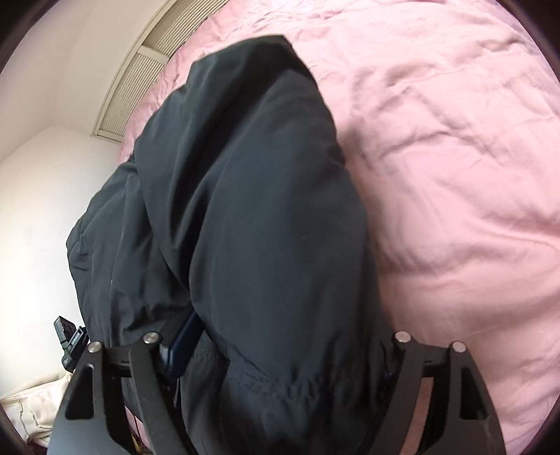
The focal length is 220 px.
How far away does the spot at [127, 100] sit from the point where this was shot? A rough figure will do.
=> Roughly 94 centimetres.
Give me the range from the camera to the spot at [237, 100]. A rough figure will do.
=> Roughly 9 centimetres.
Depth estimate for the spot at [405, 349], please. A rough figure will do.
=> Roughly 6 centimetres.
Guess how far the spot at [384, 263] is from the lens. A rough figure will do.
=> Roughly 12 centimetres.
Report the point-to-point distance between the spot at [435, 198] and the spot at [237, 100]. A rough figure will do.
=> Roughly 12 centimetres.
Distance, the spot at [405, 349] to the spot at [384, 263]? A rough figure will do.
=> Roughly 6 centimetres.
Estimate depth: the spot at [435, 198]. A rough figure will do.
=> Roughly 10 centimetres.
